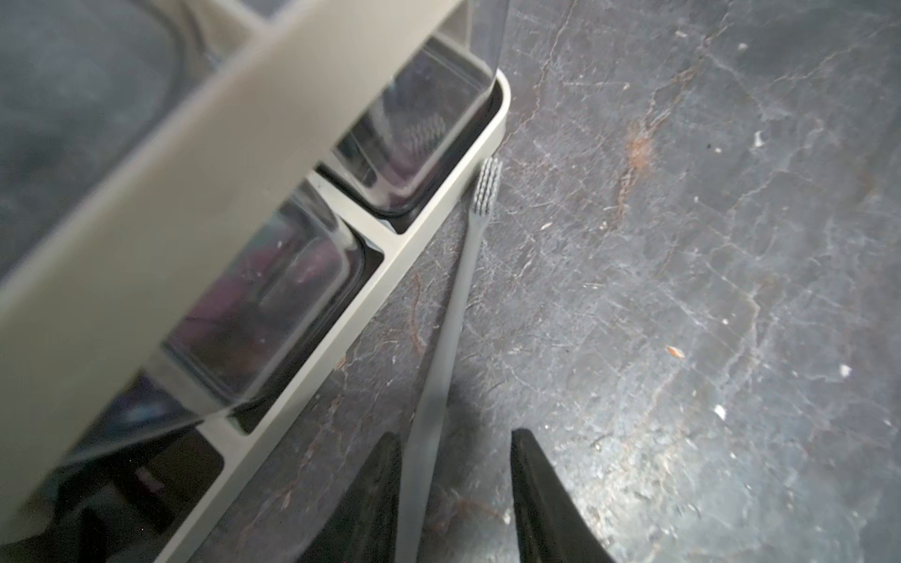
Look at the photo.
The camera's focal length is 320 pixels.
Where's the toothbrush holder at (312, 371) relative to you, gripper frame, all three ways?
A) 0.047 m right, then 0.013 m up, then 0.018 m forward B) 0.047 m left, then 0.013 m up, then 0.018 m forward
B
